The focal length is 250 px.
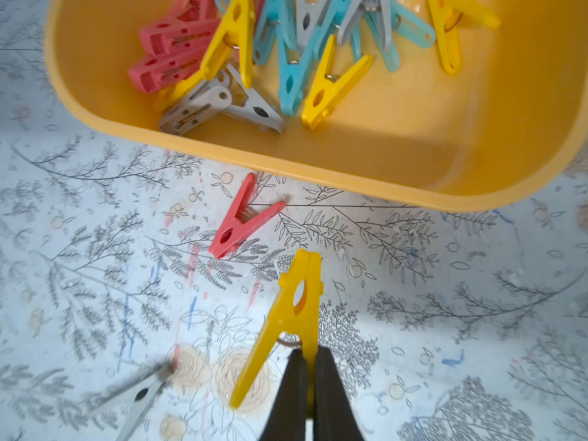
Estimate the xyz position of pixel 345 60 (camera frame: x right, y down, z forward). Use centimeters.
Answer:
(3.6, -10.3, 16.8)

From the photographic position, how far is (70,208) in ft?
0.653

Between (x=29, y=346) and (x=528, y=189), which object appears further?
(x=29, y=346)

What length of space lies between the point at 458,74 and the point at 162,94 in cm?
19.9

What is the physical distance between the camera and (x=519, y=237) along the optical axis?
0.475ft

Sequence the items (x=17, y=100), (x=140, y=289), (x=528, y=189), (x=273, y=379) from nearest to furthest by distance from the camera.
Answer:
(x=528, y=189)
(x=273, y=379)
(x=140, y=289)
(x=17, y=100)

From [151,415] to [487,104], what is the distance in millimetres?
293

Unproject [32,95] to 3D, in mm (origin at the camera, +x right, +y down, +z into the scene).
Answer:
(-209, -94, 213)

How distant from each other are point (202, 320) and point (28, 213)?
0.161 metres

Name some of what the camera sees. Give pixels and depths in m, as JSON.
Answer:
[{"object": "clothespins", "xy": [285, 57], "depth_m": 0.163}, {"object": "yellow clothespin", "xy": [289, 313], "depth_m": 0.092}, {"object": "red clothespin", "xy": [245, 217], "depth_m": 0.170}]

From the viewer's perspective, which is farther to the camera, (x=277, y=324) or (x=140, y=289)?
(x=140, y=289)

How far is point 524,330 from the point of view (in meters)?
0.141

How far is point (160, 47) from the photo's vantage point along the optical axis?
160 millimetres

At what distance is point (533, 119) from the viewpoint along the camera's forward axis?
4.37 inches

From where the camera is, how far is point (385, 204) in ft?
0.525

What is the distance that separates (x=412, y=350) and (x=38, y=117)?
323 mm

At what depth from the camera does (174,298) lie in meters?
0.179

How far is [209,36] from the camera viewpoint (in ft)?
0.569
